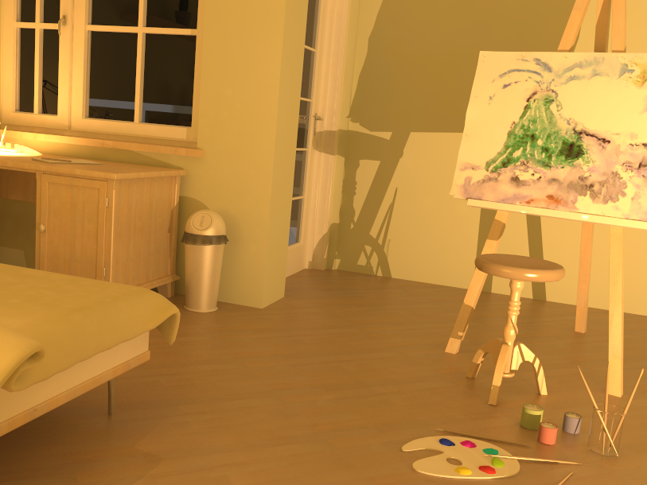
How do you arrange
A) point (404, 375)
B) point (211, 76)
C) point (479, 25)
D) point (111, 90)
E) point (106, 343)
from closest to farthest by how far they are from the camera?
point (106, 343), point (404, 375), point (211, 76), point (111, 90), point (479, 25)

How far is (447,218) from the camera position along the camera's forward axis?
16.2ft

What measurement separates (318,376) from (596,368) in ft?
4.58

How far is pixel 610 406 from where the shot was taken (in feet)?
8.04

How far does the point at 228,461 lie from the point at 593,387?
1763mm

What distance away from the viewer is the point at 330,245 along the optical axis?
518 cm

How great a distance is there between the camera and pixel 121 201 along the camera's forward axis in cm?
341

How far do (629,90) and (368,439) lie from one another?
1.89 metres

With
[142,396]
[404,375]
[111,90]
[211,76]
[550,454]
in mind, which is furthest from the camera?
[111,90]

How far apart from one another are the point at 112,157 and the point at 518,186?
228cm

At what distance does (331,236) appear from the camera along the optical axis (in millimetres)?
5171

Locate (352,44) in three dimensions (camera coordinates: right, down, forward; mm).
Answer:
(204, -1378, 4953)

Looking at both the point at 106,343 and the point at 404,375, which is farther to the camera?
the point at 404,375

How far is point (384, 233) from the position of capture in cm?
507

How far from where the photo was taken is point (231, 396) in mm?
2602

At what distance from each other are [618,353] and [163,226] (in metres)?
2.34

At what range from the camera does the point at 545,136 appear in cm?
322

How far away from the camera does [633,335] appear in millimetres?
4078

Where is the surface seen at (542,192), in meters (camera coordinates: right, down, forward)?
(0.98, -0.22, 3.20)

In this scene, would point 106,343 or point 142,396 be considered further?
point 142,396

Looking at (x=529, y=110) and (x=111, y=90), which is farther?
(x=111, y=90)

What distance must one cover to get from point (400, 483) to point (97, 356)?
3.22 feet

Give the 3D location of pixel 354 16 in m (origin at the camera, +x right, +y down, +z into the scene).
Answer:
(0.21, -1.57, 4.92)
